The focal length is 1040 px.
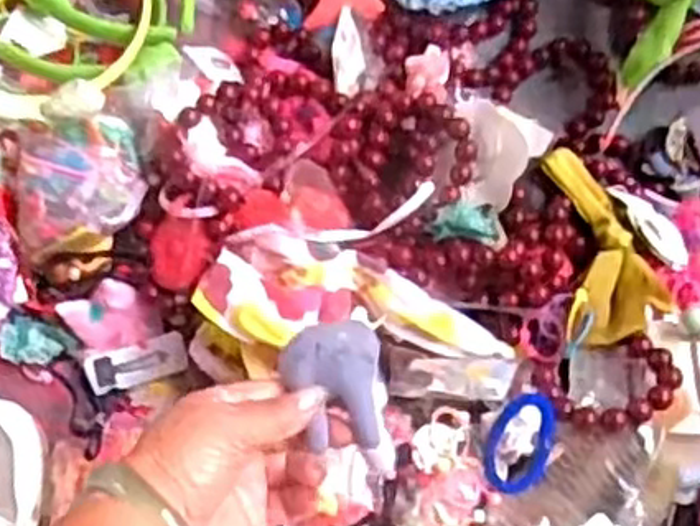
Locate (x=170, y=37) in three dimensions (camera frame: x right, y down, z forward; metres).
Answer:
(-0.119, -0.148, 0.696)

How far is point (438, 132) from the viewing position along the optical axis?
68.3 cm

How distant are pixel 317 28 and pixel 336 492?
0.351 m

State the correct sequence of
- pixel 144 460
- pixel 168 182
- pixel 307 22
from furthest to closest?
pixel 307 22 → pixel 168 182 → pixel 144 460

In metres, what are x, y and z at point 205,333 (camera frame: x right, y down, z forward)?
(-0.091, 0.045, 0.647)

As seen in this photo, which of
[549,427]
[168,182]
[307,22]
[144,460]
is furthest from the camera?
[307,22]

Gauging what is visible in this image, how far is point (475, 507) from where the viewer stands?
59.5 centimetres

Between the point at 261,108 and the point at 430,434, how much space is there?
243 millimetres

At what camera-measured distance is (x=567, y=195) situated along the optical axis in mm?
672

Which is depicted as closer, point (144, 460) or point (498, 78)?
point (144, 460)

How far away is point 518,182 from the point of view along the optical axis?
2.188 feet

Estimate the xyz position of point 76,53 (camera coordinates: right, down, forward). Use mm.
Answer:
(-191, -145, 733)

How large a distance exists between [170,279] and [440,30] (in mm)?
277

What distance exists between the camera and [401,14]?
0.770 m

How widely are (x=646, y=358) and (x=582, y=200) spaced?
11.7 cm

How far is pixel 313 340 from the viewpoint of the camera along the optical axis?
508 mm

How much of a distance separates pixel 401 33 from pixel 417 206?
0.542ft

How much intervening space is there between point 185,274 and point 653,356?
29.1cm

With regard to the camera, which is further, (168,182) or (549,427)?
(168,182)

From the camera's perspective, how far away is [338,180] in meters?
0.670

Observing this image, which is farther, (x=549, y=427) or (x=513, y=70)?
(x=513, y=70)

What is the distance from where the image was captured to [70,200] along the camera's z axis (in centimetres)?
65.5

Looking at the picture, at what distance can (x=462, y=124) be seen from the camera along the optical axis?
26.58 inches
